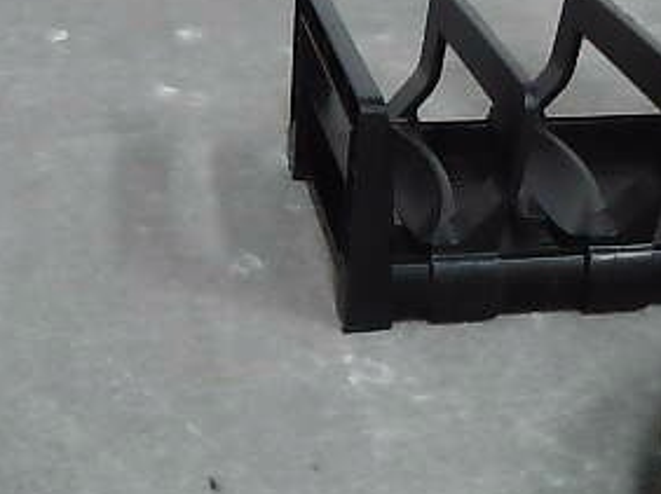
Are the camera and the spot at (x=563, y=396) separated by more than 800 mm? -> no
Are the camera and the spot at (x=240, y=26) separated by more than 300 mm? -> yes
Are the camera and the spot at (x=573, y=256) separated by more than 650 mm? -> no
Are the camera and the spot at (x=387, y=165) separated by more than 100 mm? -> yes
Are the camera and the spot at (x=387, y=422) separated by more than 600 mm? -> no
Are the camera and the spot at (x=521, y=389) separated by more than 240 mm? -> yes
